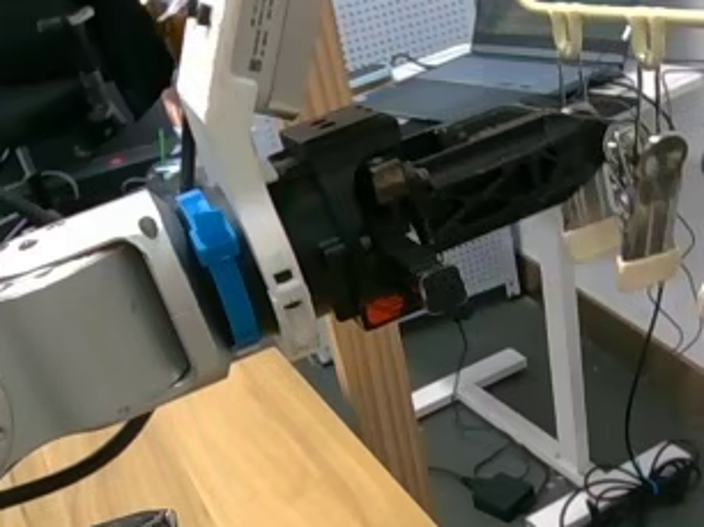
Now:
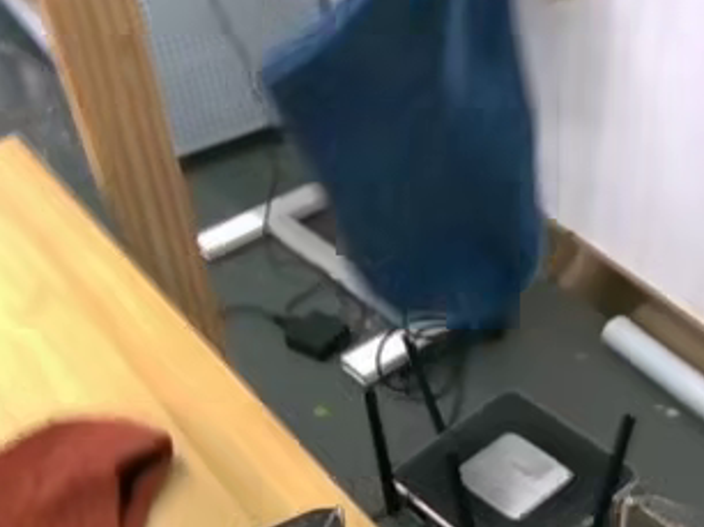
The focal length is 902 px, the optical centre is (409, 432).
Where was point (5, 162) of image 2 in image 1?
[268, 369]
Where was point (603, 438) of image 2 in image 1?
out of view
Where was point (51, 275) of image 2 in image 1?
[310, 465]
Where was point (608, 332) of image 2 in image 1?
out of view
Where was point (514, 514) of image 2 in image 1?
out of view
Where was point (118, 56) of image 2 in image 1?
hidden
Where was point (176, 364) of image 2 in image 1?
out of view
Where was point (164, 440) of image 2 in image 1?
out of view
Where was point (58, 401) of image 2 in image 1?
out of view
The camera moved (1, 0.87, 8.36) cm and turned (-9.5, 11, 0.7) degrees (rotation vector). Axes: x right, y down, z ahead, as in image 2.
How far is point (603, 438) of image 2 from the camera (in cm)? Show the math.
Same point in image 1: out of view, so can't triangulate
Depth by eye ≈ 113.2 cm
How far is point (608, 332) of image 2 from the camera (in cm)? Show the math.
Same point in image 1: out of view, so can't triangulate
Depth by eye ≈ 125.1 cm
